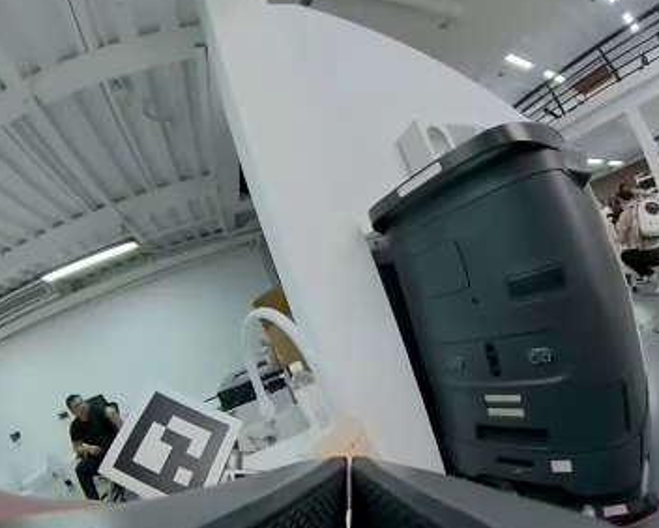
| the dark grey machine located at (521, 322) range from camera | 51.4 centimeters |
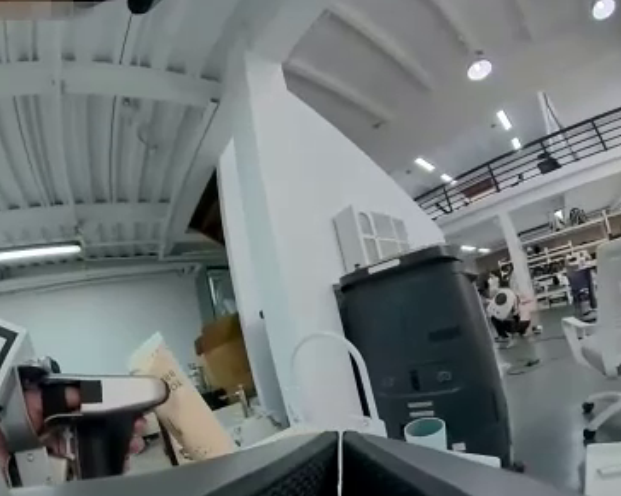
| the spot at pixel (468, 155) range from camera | 539.1 centimeters |
